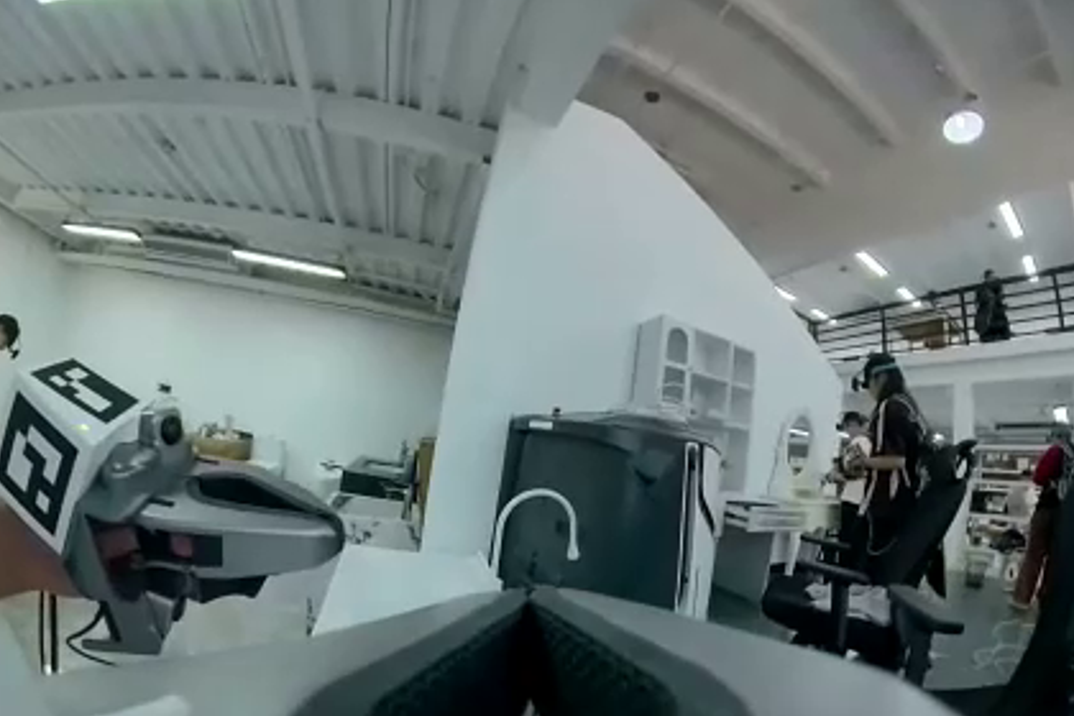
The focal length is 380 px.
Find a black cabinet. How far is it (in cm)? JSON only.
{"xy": [594, 499], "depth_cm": 105.8}
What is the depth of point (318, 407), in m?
4.109
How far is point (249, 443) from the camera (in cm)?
376.0
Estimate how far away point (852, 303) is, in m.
5.070
